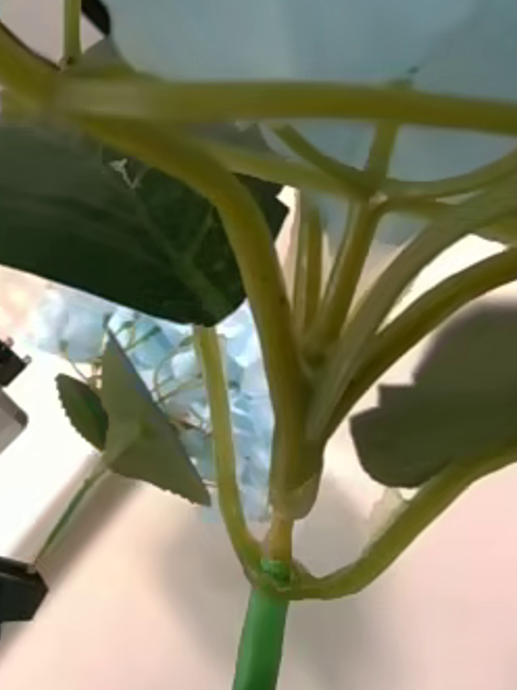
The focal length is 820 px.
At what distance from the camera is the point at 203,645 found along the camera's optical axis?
0.460m

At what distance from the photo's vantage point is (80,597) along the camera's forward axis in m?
0.535

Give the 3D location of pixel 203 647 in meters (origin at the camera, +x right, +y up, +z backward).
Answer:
(-0.031, -0.169, -0.459)

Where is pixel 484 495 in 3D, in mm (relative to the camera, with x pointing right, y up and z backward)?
(113, -75, -417)

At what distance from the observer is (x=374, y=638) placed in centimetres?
40.8

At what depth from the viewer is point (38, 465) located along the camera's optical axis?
0.629 meters

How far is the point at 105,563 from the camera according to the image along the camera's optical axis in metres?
0.540

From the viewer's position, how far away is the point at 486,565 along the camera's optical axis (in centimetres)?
39.7

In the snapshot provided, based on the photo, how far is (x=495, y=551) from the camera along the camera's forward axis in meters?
0.399

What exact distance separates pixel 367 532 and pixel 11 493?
1.019 feet

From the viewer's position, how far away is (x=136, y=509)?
0.552 m

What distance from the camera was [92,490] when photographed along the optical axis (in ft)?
1.920

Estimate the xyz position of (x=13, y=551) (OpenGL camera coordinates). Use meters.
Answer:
(-0.164, -0.138, -0.543)
